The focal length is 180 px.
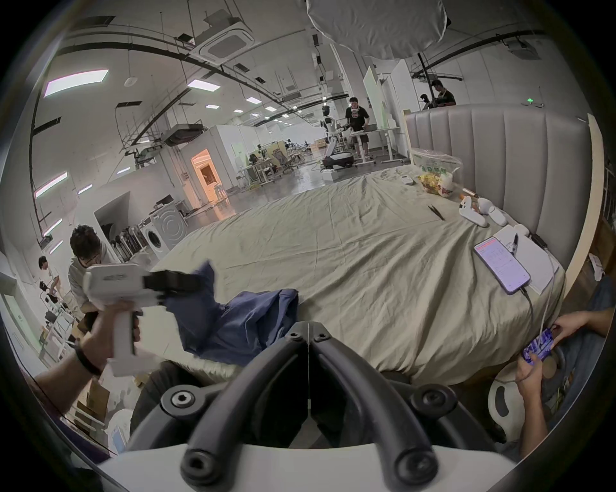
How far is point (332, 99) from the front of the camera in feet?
17.48

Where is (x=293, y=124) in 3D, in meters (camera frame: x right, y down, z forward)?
(-0.589, -4.754, 6.047)

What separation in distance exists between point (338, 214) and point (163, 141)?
7.78 metres

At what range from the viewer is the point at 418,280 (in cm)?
33.0

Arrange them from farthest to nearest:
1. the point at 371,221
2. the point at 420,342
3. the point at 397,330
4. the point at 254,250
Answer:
the point at 254,250 > the point at 371,221 > the point at 397,330 > the point at 420,342

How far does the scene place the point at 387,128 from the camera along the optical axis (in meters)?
2.93

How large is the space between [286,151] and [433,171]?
6533 mm

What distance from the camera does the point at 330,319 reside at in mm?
330

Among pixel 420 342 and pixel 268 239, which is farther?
pixel 268 239

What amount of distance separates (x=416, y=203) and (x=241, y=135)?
7866mm

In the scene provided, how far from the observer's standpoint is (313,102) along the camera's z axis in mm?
5553

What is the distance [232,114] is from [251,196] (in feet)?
14.39

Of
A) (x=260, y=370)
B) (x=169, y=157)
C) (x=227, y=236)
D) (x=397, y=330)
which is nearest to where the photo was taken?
(x=260, y=370)

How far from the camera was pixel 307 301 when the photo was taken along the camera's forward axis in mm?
386

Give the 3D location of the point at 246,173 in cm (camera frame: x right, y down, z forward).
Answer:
(-233.5, -275.5, 625.7)

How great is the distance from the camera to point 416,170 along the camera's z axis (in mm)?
883

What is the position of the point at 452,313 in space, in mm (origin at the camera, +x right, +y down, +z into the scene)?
(253, 118, 240)

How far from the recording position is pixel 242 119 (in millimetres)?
5939

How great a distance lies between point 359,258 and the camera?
449mm

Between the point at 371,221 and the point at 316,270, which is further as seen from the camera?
the point at 371,221

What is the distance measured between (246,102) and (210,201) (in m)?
4.38

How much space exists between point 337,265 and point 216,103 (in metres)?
8.50

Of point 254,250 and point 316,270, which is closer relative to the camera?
point 316,270
